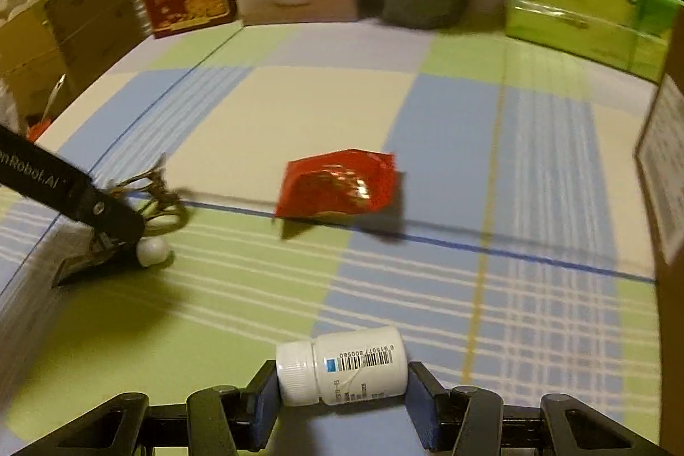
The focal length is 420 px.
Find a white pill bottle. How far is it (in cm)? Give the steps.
Location: (344, 371)
Edge pixels: (338, 333), (347, 403)
Span in the image = sqrt((347 - 338)^2 + (403 - 333)^2) = 71 px
True span ≈ 2.3 cm
Depth = focal length * true span / span in the image = 420 * 2.3 / 71 = 13.6 cm
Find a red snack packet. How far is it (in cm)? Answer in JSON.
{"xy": [338, 185], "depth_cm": 20.5}
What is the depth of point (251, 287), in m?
0.20
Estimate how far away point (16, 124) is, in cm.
76.1
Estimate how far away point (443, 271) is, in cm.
19.8
